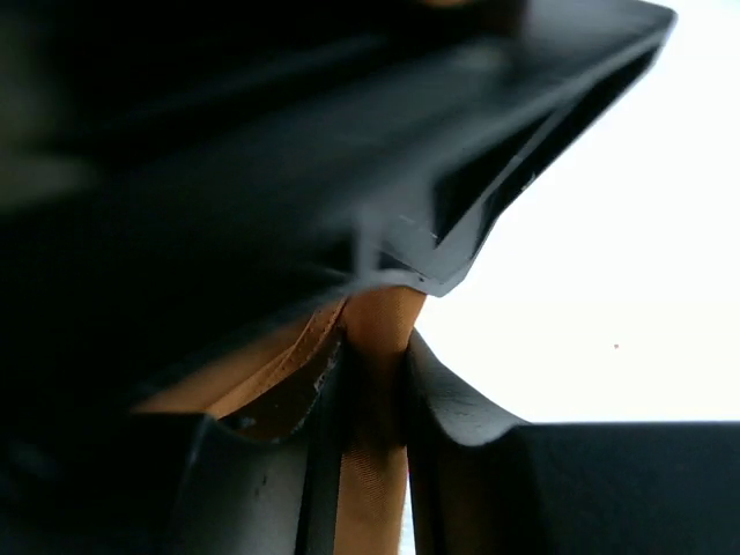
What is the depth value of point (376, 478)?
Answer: 0.119 metres
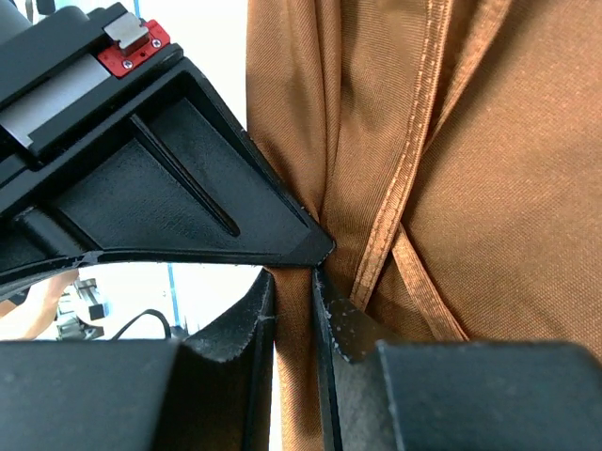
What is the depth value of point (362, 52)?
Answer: 0.116 metres
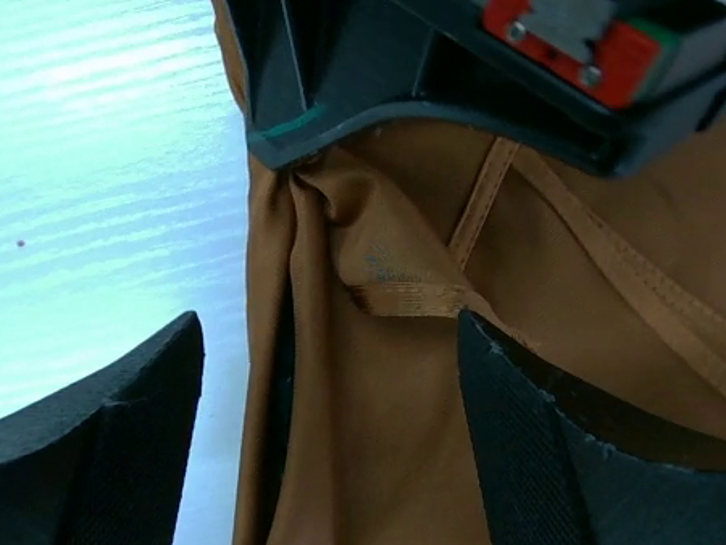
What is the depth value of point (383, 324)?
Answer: 0.195 metres
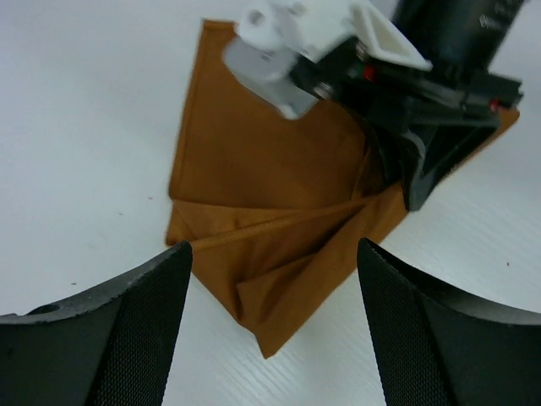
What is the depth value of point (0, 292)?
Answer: 0.279 metres
